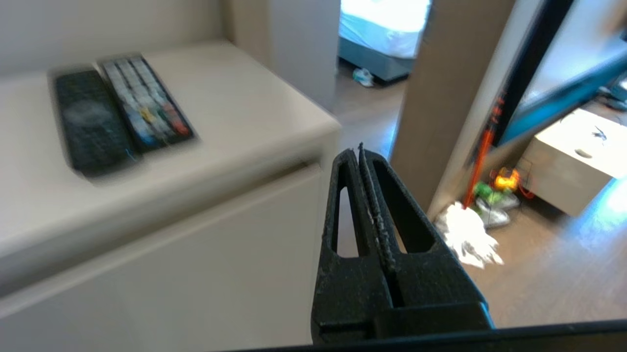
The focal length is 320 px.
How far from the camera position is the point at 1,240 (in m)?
0.256
